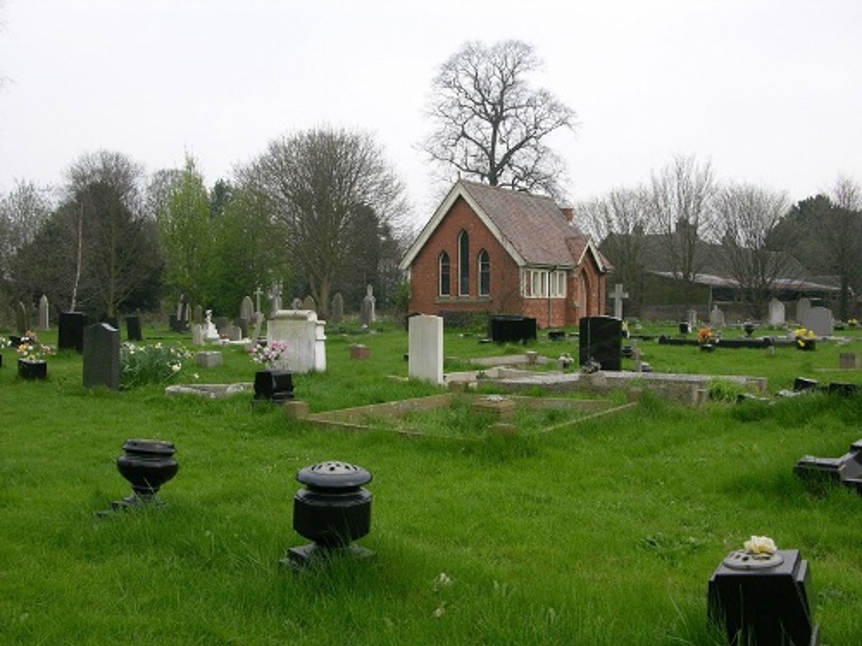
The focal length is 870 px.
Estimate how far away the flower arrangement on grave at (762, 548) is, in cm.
374.0
